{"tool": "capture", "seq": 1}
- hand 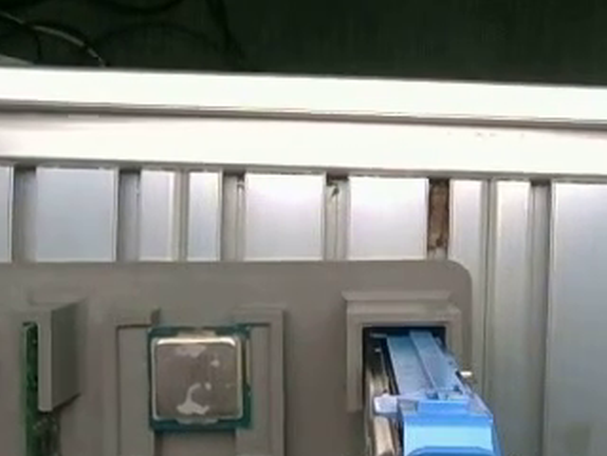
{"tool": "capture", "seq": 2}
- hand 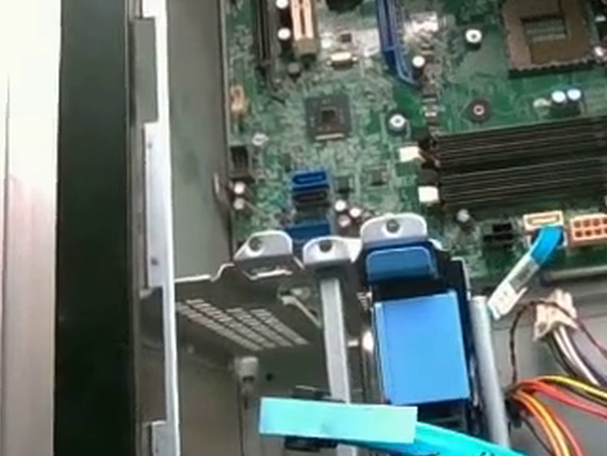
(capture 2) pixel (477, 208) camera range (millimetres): 334
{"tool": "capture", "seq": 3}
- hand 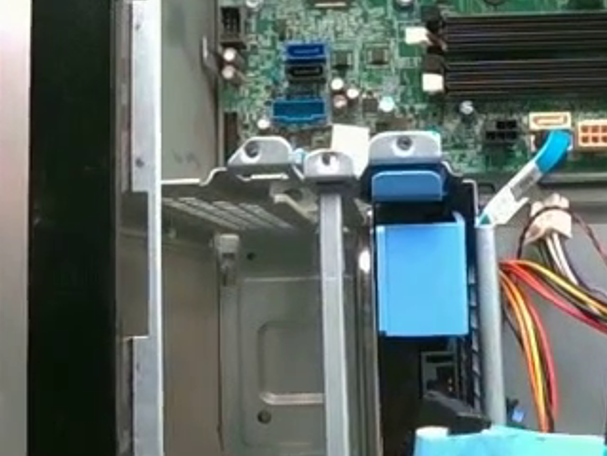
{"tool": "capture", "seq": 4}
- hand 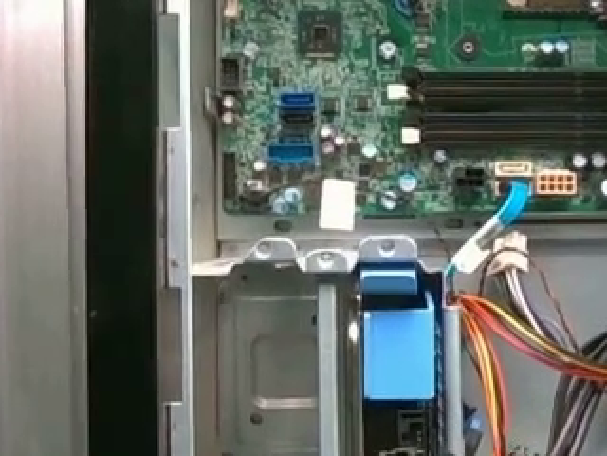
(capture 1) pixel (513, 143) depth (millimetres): 286
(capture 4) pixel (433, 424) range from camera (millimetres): 228
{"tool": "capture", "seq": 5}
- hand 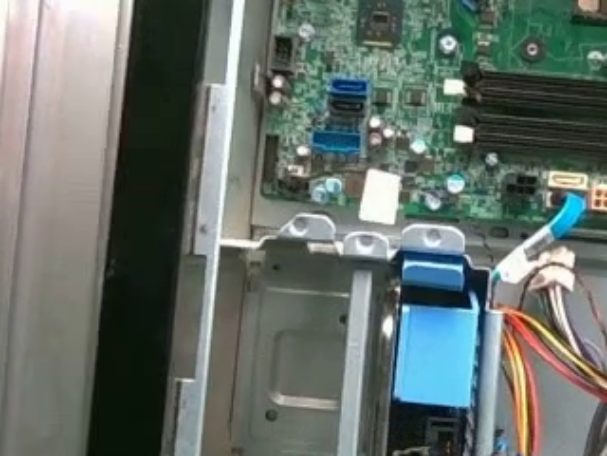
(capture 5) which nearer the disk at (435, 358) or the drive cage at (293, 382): disk
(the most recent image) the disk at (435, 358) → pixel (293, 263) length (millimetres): 170
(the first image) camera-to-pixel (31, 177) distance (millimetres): 302
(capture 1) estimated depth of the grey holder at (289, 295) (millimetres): 285
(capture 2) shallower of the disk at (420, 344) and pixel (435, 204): disk at (420, 344)
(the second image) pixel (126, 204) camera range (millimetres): 191
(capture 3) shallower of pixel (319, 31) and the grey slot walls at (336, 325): grey slot walls at (336, 325)
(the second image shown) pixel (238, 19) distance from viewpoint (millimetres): 384
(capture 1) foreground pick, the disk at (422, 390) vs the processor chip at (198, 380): disk
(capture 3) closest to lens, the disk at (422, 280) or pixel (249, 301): disk at (422, 280)
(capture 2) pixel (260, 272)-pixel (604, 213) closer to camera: pixel (260, 272)
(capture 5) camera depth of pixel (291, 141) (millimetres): 351
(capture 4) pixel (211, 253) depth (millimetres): 361
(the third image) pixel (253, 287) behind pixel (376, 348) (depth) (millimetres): 160
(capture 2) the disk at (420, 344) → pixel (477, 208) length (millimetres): 160
